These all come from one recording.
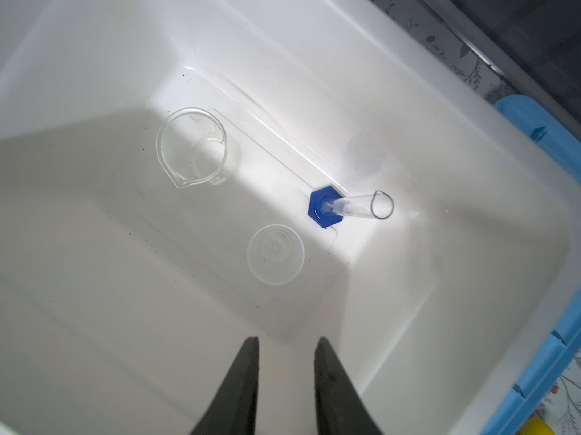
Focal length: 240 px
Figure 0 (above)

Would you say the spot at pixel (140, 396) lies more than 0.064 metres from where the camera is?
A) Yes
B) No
A
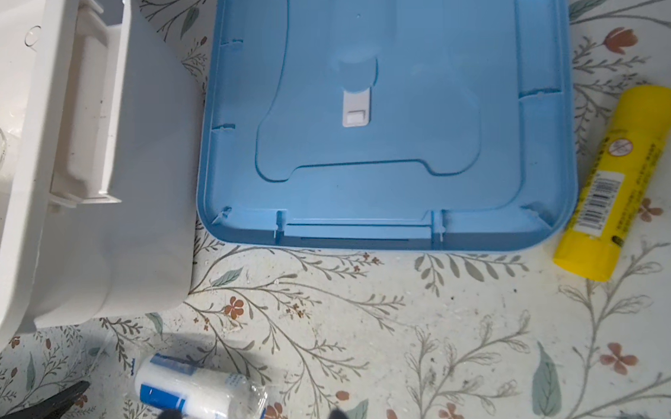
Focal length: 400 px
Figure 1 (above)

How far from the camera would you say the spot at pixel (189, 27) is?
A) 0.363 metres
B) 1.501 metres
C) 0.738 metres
A
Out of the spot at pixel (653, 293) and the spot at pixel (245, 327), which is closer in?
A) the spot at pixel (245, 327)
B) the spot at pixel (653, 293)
B
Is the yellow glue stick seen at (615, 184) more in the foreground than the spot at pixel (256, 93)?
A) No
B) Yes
B
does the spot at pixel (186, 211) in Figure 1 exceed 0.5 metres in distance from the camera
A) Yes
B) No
B
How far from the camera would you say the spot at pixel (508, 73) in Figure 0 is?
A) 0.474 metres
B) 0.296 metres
B
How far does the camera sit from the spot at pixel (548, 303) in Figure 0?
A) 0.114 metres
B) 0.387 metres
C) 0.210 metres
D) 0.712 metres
A
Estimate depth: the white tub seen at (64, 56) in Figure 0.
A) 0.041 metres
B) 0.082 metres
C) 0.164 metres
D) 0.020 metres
C
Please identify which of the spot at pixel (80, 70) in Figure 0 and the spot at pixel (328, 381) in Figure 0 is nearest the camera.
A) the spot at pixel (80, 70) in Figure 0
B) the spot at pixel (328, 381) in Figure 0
B
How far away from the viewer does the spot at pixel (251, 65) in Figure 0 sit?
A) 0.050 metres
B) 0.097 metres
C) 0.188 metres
C
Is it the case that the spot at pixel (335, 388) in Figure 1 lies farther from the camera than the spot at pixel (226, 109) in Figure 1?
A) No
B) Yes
A
